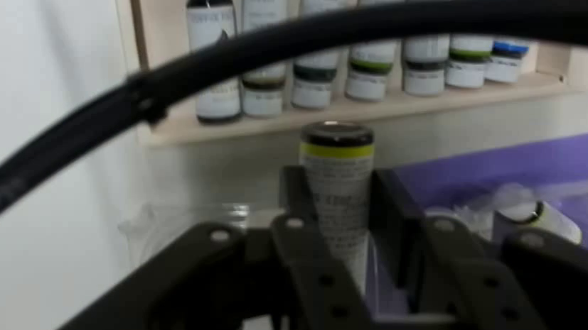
the depth at the point at column 84, row 277?
a) 10.8cm
b) 18.0cm
c) 30.1cm
c) 30.1cm

Determine whether the point at column 323, row 325 is positioned at a distance of less than 5cm from the camera.
a) Yes
b) No
b) No

In terms of depth, which comes first from the camera: the point at column 20, row 90 or the point at column 312, row 167?
a) the point at column 20, row 90
b) the point at column 312, row 167
b) the point at column 312, row 167

in the picture how much farther away the point at column 314, row 109 is than the point at column 358, row 206
a) 27.7cm
b) 11.8cm
c) 18.1cm
b) 11.8cm

How far is the point at column 59, row 285 from me, looking through this camera?
a) 18.3cm
b) 29.8cm
b) 29.8cm

Based on this photo, what's the distance between the point at column 84, row 277 and the point at column 314, row 109?
a) 10.1cm
b) 27.6cm
c) 6.1cm
d) 16.7cm
d) 16.7cm

